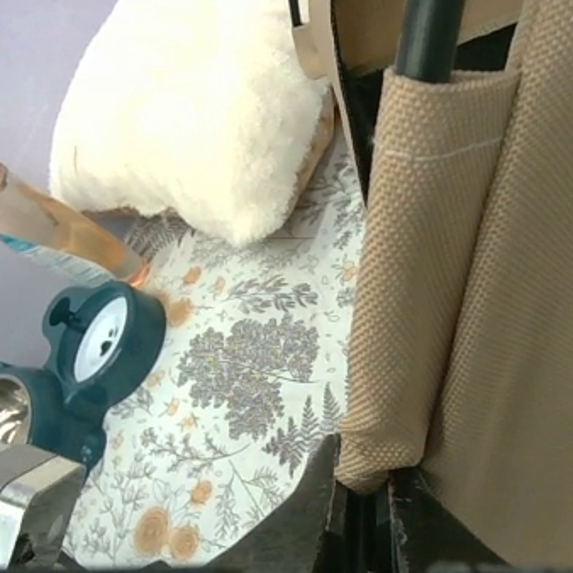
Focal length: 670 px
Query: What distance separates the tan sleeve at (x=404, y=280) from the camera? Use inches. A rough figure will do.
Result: It's 4 inches away.
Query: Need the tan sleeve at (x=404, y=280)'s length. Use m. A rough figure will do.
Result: Somewhere around 0.06 metres.
